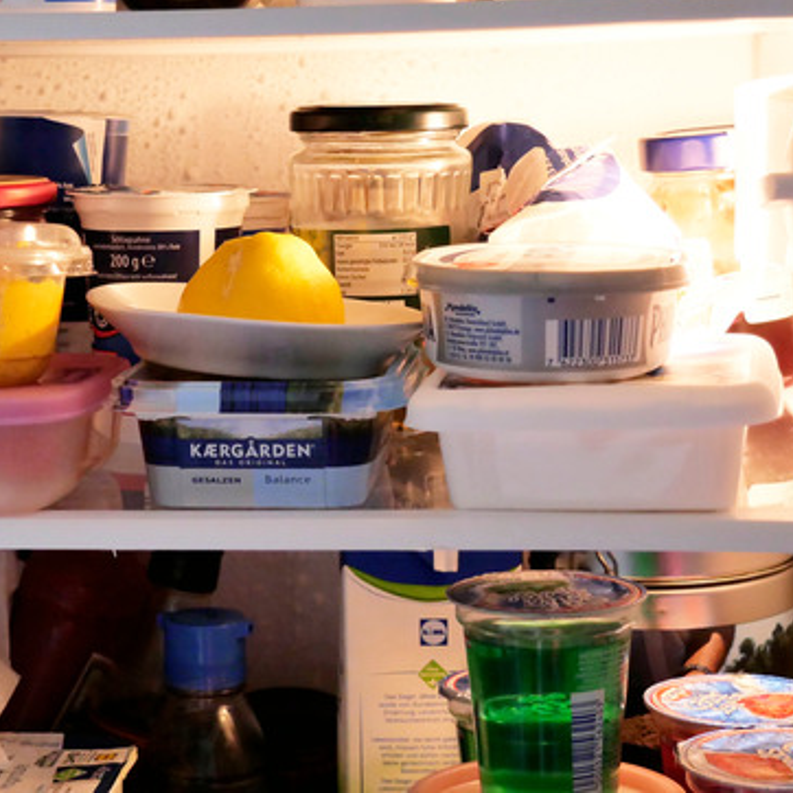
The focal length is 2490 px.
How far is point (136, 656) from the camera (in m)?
1.340
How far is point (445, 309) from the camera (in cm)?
109.1
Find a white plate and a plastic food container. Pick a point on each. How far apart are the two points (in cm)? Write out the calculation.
White plate: at (255, 336), depth ≈ 109.8 cm
Plastic food container: at (603, 432), depth ≈ 106.5 cm
Difference in the image plane ≈ 15.4 cm
Depth difference = 109.8 − 106.5 = 3.3 cm
Straight-line distance = √(difference in the image plane² + depth difference²) = √(15.4² + 3.3²) = 15.7 cm
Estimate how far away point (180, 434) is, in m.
1.099
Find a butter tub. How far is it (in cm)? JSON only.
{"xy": [263, 437], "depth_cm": 109.6}
